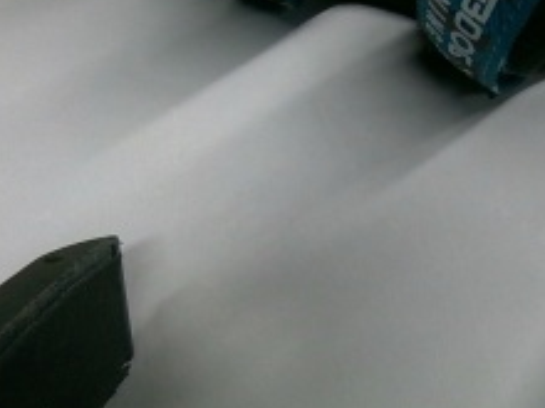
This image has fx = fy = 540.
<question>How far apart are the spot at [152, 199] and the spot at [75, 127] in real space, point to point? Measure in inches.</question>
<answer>1.1 inches</answer>
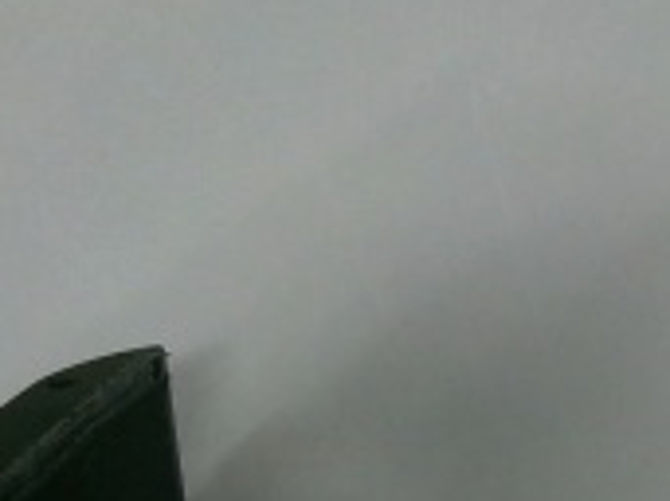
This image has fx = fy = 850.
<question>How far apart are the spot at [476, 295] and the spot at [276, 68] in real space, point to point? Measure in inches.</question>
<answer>2.0 inches</answer>
